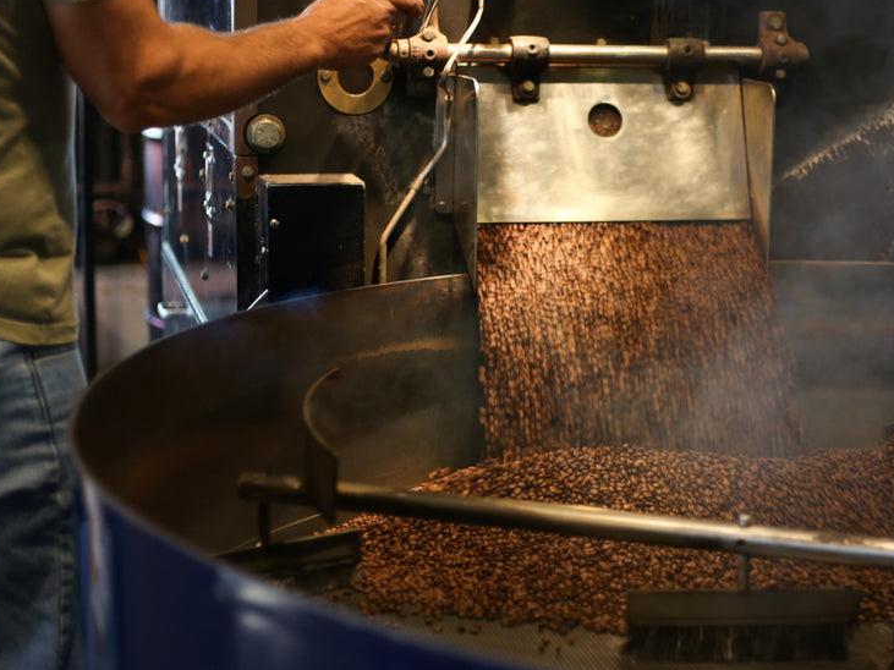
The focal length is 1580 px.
**Estimate the physical length of the brush head at (740, 625) from the picture.**
Roughly 0.22 metres

